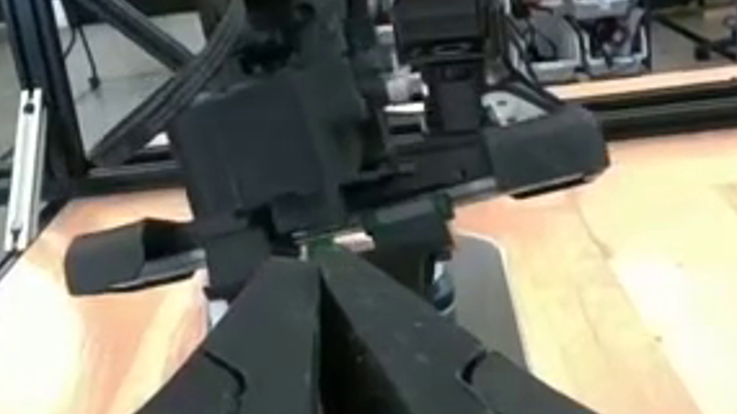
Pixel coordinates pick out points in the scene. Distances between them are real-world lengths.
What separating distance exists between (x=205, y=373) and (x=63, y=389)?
426 mm

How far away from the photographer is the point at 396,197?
28.0cm

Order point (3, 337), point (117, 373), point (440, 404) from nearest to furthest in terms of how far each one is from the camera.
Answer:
point (440, 404) < point (117, 373) < point (3, 337)

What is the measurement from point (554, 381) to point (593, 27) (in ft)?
6.34

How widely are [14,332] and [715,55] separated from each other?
3.20 meters

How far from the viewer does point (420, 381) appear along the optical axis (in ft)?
0.24

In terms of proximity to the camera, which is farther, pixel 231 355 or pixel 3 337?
pixel 3 337

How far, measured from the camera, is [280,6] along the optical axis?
263 mm

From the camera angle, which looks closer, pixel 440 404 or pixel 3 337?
pixel 440 404

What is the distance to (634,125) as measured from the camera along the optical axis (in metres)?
0.73

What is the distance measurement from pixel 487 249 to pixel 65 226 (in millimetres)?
427

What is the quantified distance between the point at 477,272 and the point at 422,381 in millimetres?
304

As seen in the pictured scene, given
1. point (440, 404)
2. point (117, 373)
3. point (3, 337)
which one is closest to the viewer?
point (440, 404)

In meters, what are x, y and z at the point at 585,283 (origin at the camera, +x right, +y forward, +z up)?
(0.122, 0.514, -0.042)

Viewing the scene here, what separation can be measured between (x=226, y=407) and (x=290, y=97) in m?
0.18

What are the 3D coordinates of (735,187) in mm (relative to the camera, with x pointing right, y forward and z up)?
(244, 615, 15)

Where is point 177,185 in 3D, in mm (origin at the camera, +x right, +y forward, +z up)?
(-172, 740, 19)

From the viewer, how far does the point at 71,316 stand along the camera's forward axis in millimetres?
533

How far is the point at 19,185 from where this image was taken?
0.66 meters

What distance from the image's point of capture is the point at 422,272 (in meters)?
0.28

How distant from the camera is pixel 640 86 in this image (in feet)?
2.64

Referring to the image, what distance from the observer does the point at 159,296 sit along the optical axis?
54.8cm

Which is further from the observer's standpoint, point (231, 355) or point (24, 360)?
point (24, 360)
